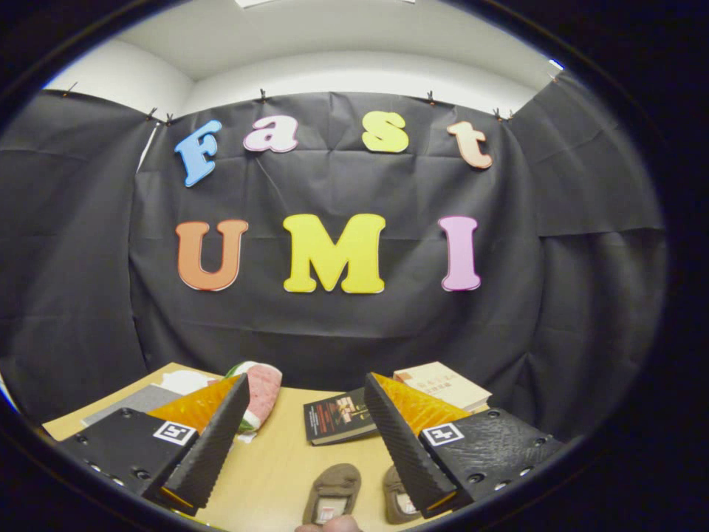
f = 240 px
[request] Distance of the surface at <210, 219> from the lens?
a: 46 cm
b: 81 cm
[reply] b
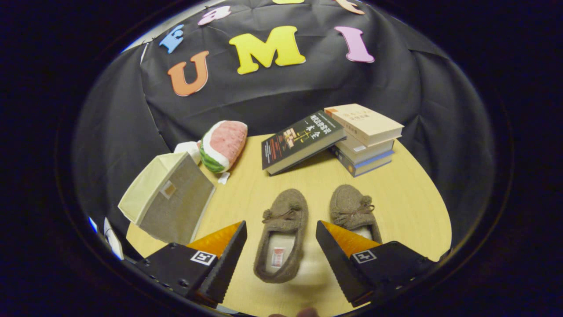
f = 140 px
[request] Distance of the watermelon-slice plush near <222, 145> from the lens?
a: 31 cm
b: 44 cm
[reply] b
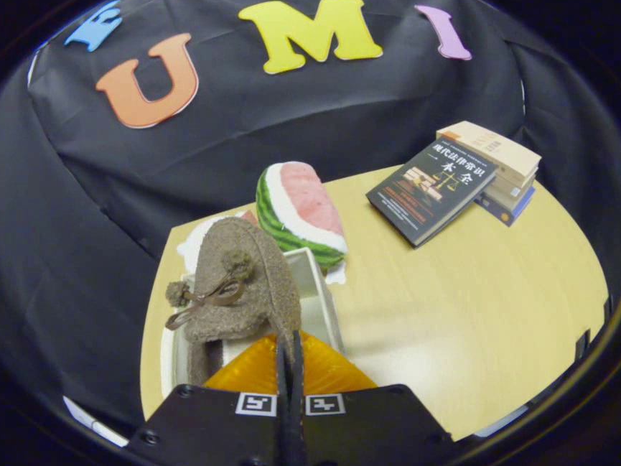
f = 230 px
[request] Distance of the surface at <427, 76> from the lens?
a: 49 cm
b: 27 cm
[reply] a
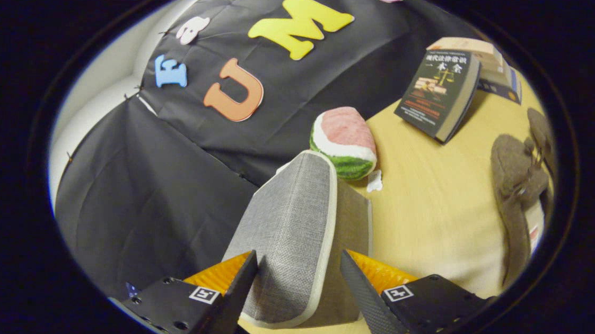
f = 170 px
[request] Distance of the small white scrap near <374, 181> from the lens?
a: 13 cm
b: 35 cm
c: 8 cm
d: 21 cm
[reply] b
